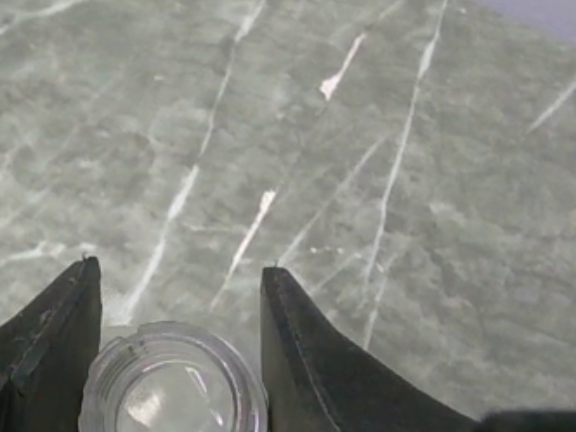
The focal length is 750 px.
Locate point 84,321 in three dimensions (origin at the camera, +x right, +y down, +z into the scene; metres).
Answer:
(-0.034, 0.017, 0.121)

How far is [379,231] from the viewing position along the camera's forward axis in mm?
382

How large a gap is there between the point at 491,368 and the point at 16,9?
312 millimetres

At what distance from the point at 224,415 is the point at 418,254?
26.7 cm

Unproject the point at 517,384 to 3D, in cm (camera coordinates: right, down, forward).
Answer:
(10.4, 7.7, 36.2)

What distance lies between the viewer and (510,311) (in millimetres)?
375

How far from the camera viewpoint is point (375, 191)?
1.278 feet

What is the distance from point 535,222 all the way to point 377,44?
12.7cm

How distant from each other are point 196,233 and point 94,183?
0.192 ft

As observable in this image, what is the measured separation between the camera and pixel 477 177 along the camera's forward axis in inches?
15.69

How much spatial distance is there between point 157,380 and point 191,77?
0.975 ft

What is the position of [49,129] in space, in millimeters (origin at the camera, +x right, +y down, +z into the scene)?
(-125, -45, 382)

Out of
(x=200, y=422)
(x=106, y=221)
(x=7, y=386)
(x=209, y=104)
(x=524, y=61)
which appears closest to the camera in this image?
(x=7, y=386)

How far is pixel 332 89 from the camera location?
40.8 cm

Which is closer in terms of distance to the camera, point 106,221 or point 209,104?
point 106,221

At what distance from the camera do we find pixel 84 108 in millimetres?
388

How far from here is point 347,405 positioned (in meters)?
0.08

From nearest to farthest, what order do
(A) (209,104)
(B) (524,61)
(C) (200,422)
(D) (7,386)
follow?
(D) (7,386) < (C) (200,422) < (A) (209,104) < (B) (524,61)

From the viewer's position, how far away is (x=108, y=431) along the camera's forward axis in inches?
4.73

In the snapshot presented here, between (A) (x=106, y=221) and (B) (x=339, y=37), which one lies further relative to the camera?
(B) (x=339, y=37)

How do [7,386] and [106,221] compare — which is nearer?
[7,386]

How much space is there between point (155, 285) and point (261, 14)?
166mm

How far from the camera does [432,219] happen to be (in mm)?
387
